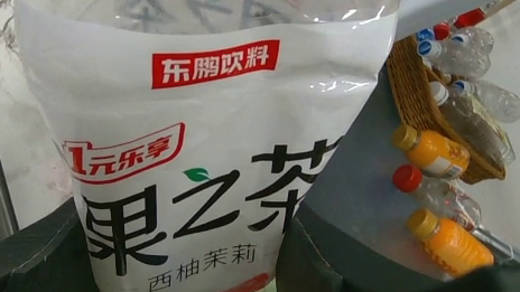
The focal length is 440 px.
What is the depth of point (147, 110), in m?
0.08
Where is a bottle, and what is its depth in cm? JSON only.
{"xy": [455, 250], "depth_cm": 59.7}
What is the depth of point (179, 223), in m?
0.10
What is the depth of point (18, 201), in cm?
31.0
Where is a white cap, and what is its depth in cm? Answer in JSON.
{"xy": [439, 93], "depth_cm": 75.4}
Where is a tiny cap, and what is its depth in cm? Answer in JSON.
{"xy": [407, 177], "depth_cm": 64.0}
